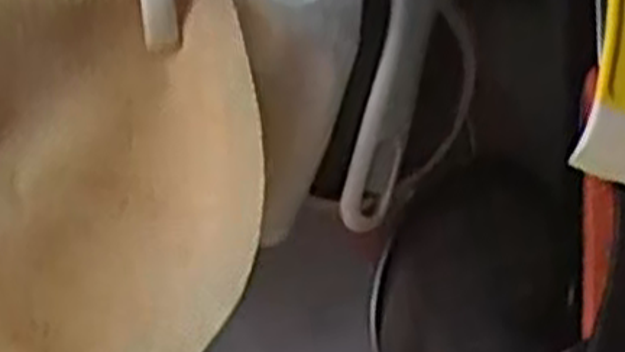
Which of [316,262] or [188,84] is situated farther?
[316,262]

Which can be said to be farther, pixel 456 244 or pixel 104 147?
pixel 456 244

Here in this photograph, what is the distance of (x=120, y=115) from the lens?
1.468 ft

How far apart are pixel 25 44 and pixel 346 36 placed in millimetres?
126

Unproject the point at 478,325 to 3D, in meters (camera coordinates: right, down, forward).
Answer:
(0.086, 0.077, 0.590)

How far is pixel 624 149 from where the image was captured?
52.7 centimetres

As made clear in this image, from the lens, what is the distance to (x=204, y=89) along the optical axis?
0.440m

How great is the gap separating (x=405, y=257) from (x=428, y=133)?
72 millimetres

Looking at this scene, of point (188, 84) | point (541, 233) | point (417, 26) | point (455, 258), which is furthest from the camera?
point (541, 233)

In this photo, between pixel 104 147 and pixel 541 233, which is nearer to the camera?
pixel 104 147

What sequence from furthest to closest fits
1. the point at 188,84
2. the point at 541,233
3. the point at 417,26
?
the point at 541,233
the point at 417,26
the point at 188,84

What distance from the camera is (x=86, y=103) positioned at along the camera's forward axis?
44.3 centimetres

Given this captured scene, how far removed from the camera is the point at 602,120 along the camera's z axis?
1.717 ft

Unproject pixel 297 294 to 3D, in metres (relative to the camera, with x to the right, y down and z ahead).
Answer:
(-0.009, 0.070, 0.677)

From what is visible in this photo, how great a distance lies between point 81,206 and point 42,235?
0.065 feet

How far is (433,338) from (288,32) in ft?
0.663

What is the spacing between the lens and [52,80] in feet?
1.422

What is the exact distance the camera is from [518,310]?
619 mm

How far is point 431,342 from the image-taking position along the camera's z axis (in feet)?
1.841

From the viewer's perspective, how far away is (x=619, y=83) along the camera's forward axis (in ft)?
1.721

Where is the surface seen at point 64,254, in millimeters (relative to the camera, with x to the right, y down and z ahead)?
(-100, 32, 474)

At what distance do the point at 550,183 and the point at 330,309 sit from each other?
0.153 m
